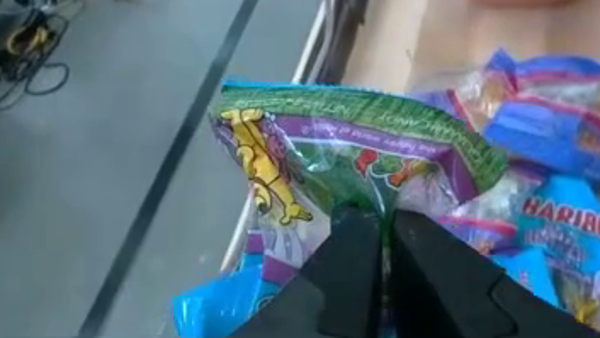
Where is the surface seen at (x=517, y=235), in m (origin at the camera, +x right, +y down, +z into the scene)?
(0.105, 0.032, 0.261)

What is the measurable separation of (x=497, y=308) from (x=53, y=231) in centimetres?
202.6

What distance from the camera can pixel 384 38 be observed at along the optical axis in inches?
15.76

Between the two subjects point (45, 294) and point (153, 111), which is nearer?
point (45, 294)

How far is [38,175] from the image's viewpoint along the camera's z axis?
2115mm

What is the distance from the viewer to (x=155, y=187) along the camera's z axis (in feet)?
5.817

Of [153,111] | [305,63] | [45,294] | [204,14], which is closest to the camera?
[305,63]

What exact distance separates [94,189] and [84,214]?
0.095 m

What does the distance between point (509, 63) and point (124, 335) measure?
4.713 feet

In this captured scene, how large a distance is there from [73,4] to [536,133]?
289.8cm

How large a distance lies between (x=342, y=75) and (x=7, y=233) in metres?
1.946

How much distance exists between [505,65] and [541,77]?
27 mm

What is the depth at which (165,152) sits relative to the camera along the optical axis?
6.036ft

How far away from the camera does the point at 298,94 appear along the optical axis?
0.116 m

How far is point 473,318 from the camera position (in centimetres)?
6.3

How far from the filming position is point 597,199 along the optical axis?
249 millimetres

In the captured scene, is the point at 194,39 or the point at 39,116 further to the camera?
the point at 39,116

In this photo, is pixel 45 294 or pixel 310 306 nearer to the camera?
pixel 310 306

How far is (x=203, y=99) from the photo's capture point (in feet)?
6.188

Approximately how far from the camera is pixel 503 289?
0.069m

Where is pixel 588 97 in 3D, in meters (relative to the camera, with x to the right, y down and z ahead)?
(0.153, -0.038, 0.279)

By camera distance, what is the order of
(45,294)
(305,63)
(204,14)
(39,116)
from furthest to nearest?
(39,116) → (204,14) → (45,294) → (305,63)

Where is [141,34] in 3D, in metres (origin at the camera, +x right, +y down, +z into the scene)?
(-0.655, -0.563, 2.301)
